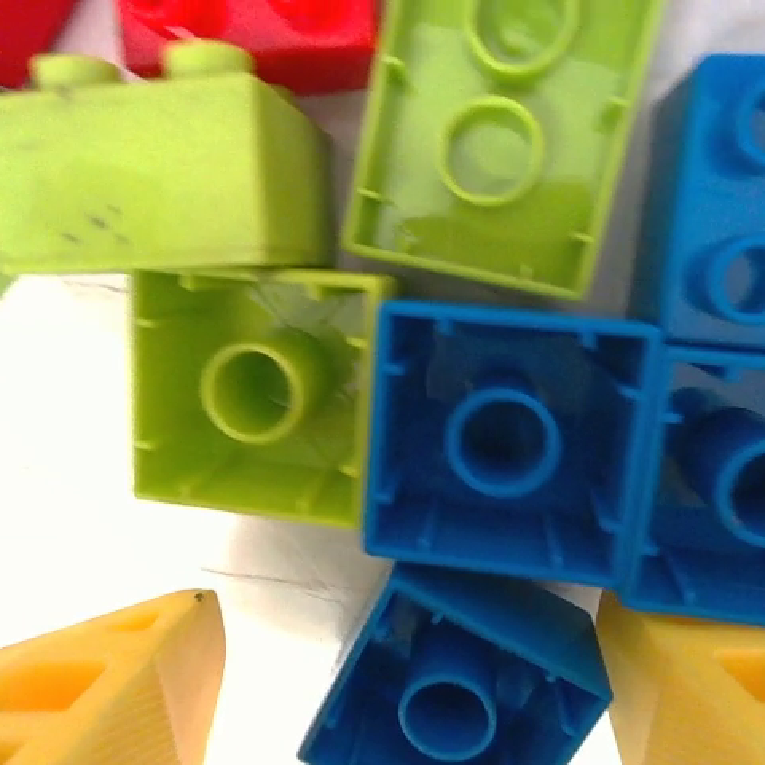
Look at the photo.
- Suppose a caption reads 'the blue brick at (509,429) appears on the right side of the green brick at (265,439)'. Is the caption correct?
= yes
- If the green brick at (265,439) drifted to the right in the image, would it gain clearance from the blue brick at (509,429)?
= no
